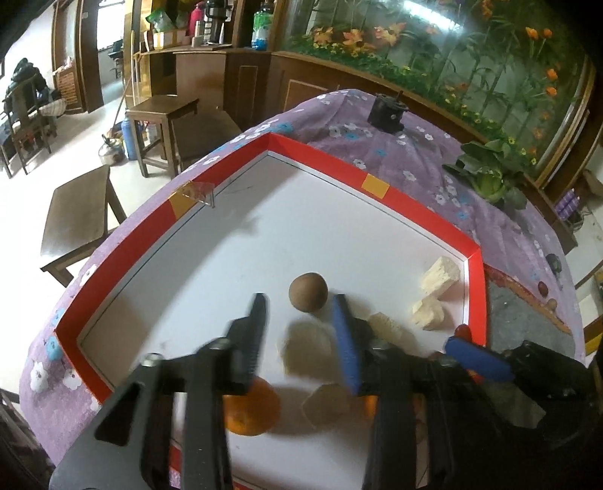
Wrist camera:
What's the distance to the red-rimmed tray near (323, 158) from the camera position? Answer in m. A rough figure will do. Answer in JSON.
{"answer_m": 0.22}

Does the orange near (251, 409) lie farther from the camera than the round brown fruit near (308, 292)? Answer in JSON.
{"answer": false}

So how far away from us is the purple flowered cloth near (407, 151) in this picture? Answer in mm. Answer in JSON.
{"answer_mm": 345}

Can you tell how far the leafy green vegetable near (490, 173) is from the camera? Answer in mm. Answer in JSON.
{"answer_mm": 262}

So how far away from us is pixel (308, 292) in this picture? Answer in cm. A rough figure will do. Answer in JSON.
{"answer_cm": 13}

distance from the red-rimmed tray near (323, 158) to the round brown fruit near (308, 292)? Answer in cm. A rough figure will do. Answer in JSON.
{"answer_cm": 15}

